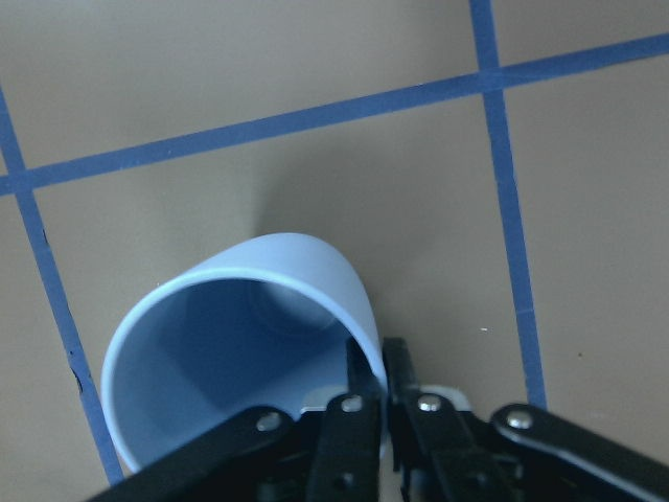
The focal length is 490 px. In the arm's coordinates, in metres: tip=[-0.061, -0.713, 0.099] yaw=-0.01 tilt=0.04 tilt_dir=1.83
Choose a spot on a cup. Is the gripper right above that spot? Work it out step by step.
Cup: pixel (247, 329)
Going straight down, the gripper lands at: (378, 368)
Error right in the image ≈ -0.059 m
Error up in the image ≈ -0.010 m (measured parallel to the ground, though from here the point appears above the landing spot)
Image right, in the arm's axes = (cos(yaw), sin(yaw)) = (cos(-0.01), sin(-0.01)) = (1.000, -0.010)
Image up, in the arm's axes = (-sin(yaw), cos(yaw)) = (0.010, 1.000)
Move = error right * image right + error up * image up = -0.059 * (1.000, -0.010) + (-0.010) * (0.010, 1.000) = (-0.059, -0.009) m
New position = tip + move = (-0.061, -0.713) + (-0.059, -0.009) = (-0.120, -0.722) m
Distance to move = sqrt((-0.059)^2 + (-0.009)^2) = 0.060 m
Lined up (within 0.02 m)? 0.060 >= 0.02, so no
